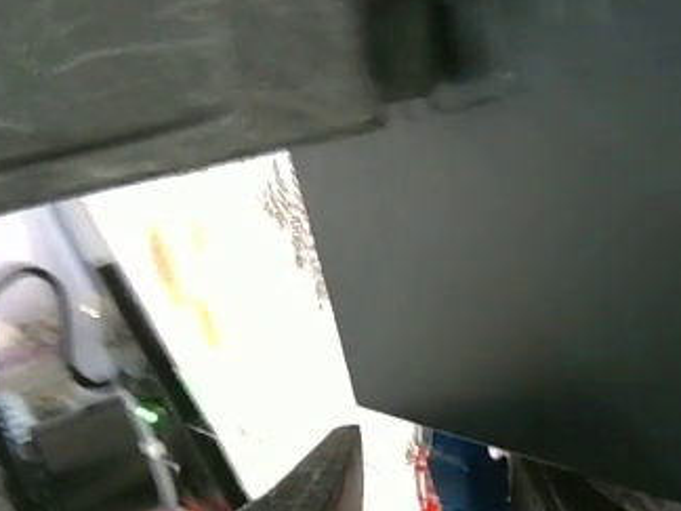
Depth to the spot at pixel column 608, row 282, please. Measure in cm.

Roughly 8.0 centimetres from the viewpoint.

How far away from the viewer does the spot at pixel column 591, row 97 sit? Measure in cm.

7.5 centimetres from the camera.

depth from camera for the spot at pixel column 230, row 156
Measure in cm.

Looks like 7.7 centimetres.

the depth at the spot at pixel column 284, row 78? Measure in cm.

7.4 centimetres.

